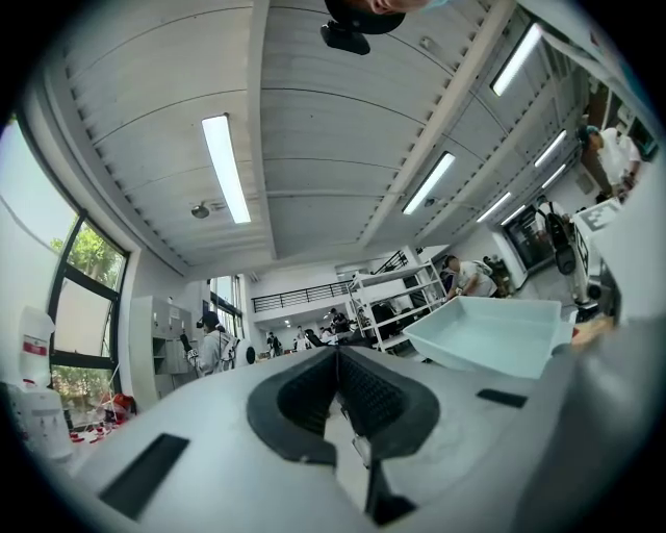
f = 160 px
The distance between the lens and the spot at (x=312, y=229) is 2.8 m.
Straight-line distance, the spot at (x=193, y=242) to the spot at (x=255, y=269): 1.3 m.
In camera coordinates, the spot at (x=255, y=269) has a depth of 3.0 m.
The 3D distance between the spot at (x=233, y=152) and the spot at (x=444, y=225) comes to 5.1 m.
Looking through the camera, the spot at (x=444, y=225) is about 4.0 m away.
